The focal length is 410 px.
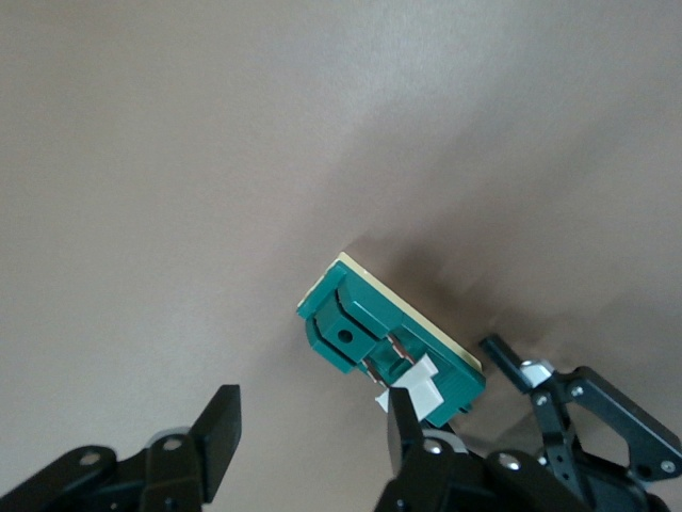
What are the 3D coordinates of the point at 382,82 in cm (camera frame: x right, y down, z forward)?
(2.1, -9.8, 23.0)

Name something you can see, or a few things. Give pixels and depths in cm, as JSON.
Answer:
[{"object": "load switch", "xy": [390, 342], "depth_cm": 24.2}]

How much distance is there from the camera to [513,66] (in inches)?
8.53

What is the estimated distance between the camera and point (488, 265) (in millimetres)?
251

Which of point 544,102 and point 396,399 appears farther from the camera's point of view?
point 544,102

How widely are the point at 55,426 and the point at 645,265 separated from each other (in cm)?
46.9

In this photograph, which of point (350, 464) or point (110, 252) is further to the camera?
point (350, 464)

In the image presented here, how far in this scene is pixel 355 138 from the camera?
0.24 meters

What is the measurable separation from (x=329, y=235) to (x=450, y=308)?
90mm

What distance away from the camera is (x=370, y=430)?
30.4 cm

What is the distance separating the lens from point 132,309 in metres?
0.31

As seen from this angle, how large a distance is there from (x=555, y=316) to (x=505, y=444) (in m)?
0.10

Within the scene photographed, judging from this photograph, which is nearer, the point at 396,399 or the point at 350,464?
the point at 396,399

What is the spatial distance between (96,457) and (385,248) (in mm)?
186

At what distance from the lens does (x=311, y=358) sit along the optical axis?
0.29 metres

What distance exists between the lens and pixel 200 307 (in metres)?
0.30

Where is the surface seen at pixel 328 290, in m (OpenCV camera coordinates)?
(-0.009, 0.020, 0.247)

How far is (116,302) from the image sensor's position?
30.7 centimetres
